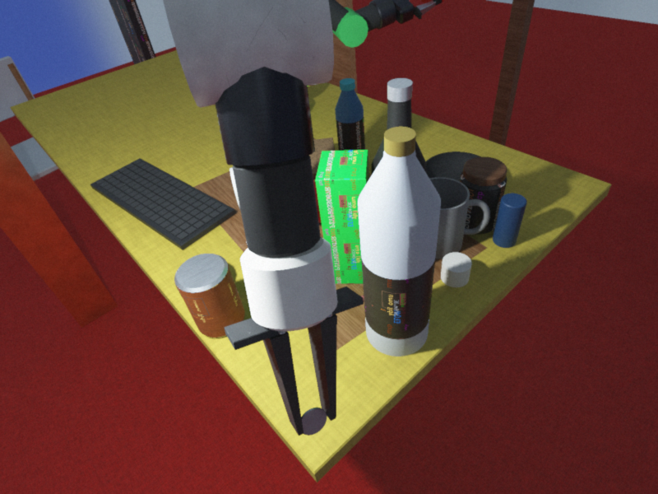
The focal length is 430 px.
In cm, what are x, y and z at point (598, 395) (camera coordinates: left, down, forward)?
(-91.2, 50.3, 145.4)

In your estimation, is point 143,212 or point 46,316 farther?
point 46,316

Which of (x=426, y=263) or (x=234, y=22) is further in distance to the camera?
(x=426, y=263)

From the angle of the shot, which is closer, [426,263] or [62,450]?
[426,263]

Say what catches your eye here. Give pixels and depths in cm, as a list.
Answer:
- cylinder (509, 220): 67.6 cm
- keyboard (164, 202): 88.1 cm
- can (210, 293): 57.3 cm
- bottle (349, 118): 85.4 cm

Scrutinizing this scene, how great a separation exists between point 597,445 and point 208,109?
1.561m

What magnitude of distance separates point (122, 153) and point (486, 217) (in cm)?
89.7

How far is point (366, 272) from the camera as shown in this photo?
0.509m

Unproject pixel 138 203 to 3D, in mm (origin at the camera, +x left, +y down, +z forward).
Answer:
(394, -89, 888)

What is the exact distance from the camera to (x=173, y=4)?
0.198 m

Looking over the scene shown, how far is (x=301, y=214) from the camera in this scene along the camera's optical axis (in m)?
0.254

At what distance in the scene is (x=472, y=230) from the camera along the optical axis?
2.339 feet

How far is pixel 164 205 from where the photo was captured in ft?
2.869

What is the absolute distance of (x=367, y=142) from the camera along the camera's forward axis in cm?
101.1

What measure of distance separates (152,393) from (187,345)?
22.4cm

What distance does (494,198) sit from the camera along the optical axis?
69.0 cm

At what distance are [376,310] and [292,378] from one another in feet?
0.840

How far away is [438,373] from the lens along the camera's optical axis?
5.152 ft
